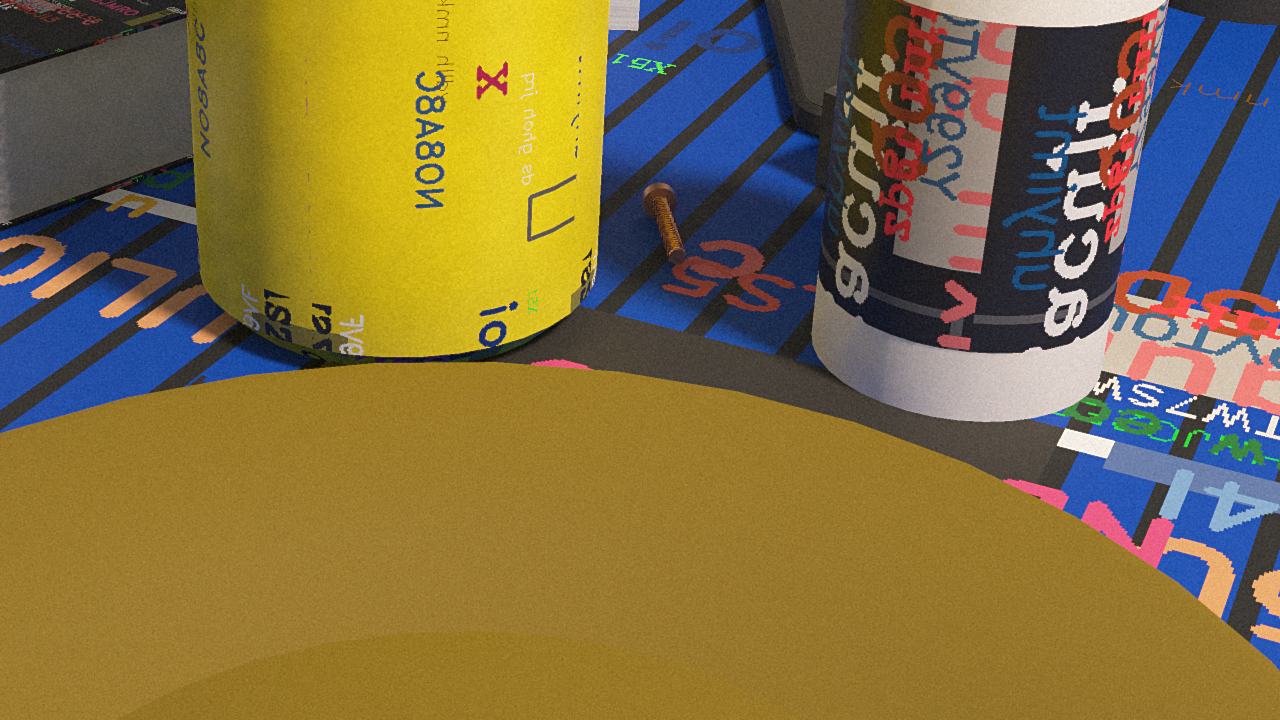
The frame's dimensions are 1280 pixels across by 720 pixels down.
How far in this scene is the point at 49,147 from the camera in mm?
467

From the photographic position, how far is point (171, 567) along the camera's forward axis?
1.116 feet

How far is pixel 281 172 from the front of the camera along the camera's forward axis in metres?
0.40

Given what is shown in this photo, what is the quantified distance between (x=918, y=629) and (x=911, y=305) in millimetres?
89

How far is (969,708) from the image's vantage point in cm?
32.2

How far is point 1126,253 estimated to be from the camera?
0.48 m

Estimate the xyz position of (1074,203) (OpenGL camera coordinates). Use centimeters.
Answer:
(7.9, 2.9, -39.6)

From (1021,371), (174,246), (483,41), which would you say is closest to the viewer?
(483,41)

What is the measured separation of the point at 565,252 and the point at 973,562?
0.388 feet

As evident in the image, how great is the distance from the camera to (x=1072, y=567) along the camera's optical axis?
1.100ft

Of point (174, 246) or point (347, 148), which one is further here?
point (174, 246)

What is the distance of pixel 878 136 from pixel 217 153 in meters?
0.12

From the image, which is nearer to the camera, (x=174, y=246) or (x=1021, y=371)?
(x=1021, y=371)

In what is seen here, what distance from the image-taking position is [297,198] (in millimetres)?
399

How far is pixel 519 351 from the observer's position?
1.409 feet

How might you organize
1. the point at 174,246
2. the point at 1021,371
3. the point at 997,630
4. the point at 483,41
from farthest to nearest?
the point at 174,246
the point at 1021,371
the point at 483,41
the point at 997,630

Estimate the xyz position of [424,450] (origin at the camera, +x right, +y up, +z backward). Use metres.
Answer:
(-0.036, -0.015, -0.363)

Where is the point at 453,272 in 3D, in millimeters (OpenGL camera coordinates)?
(-35, 16, -406)

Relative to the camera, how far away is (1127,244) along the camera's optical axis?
488 millimetres

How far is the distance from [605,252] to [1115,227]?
0.12 metres

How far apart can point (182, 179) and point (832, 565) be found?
0.21 metres
